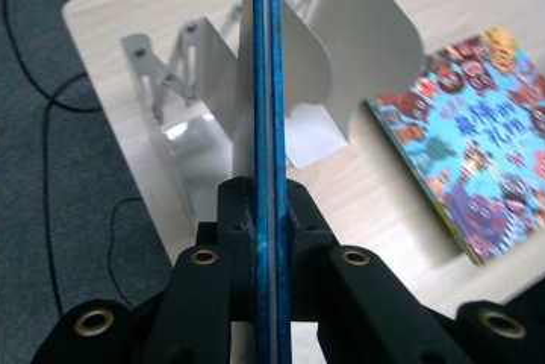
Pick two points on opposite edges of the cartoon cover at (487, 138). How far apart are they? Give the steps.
Actual size ≈ 25.3 cm
Edges: (433, 54), (543, 225)
Size in the image = √((543 − 433)² + (225 − 54)²) = 203 px
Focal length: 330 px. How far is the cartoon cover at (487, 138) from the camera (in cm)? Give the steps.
Depth = focal length × actual size ÷ size in the image = 330 × 25.3 ÷ 203 = 41.1 cm
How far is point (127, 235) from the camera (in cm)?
98.1
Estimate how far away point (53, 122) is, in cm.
105.5
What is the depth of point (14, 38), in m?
1.123
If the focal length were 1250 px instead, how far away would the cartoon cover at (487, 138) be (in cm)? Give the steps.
Depth = focal length × actual size ÷ size in the image = 1250 × 25.3 ÷ 203 = 155.8 cm
